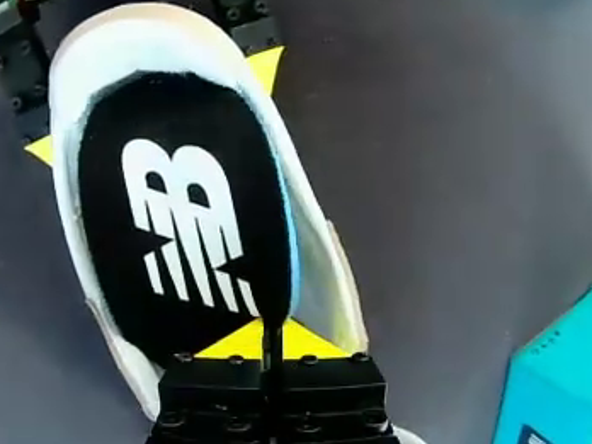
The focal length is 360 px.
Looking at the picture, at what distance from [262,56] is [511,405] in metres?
0.416

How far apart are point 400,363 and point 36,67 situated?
297 mm

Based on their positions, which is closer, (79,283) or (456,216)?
(79,283)

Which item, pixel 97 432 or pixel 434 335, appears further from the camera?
pixel 434 335

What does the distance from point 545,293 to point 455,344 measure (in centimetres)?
13.1

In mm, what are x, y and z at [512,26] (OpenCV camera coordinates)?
(191, -161, 233)

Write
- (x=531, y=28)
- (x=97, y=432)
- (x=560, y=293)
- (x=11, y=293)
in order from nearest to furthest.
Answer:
(x=11, y=293), (x=97, y=432), (x=531, y=28), (x=560, y=293)

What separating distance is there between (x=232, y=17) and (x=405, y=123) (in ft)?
0.446

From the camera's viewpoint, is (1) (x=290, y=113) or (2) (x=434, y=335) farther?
(2) (x=434, y=335)

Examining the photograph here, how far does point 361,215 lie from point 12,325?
0.241 m

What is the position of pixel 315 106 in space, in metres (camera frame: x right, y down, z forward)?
(0.012, -0.067, 0.200)

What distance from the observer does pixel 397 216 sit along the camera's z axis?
0.231 metres

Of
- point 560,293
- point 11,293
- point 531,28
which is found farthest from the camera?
point 560,293

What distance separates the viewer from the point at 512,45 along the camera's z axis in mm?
235

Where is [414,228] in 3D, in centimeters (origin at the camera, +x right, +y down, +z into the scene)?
(8.1, 0.6, 23.7)

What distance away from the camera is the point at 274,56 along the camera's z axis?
0.460 feet

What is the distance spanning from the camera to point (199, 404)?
3.03 inches

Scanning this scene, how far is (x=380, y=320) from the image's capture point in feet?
0.802

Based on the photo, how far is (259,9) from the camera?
5.10 inches

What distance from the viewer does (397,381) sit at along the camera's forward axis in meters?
0.264

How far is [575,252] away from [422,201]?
0.248 meters

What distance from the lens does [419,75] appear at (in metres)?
0.215

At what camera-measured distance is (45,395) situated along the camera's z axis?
0.614 feet
